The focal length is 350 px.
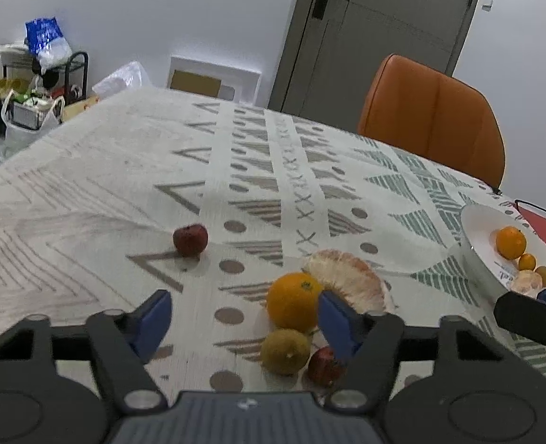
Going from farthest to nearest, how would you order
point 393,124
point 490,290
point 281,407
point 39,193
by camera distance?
point 393,124 > point 490,290 > point 39,193 > point 281,407

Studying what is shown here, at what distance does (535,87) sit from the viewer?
0.999m

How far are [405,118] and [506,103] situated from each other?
31.78 inches

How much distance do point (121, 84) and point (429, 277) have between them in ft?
5.101

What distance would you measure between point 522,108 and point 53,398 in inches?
60.18

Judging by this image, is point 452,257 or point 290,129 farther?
point 290,129

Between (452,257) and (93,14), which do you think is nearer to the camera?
(452,257)

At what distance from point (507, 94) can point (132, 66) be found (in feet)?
5.529

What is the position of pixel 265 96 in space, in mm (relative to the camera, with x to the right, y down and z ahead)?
(-31, -633, 1703)

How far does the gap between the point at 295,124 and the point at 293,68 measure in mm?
1243

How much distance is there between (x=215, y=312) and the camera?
216 mm

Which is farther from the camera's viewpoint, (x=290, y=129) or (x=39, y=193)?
(x=290, y=129)

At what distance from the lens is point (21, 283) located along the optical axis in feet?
0.583

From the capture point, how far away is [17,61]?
1343mm

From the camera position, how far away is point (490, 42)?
1.265m

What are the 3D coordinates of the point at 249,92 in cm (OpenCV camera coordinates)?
(-11.3, -64.4, 167.2)

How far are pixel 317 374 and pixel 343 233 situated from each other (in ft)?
0.538

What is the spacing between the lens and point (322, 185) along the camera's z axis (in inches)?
14.75

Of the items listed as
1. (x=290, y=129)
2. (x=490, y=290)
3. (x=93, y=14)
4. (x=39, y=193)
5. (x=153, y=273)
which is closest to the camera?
(x=153, y=273)

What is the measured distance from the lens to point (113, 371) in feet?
0.217

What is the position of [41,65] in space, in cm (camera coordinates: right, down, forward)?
(-113.0, -77.5, 133.2)

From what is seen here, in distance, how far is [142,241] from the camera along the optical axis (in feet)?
0.802

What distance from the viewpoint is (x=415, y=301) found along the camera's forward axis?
0.906 ft
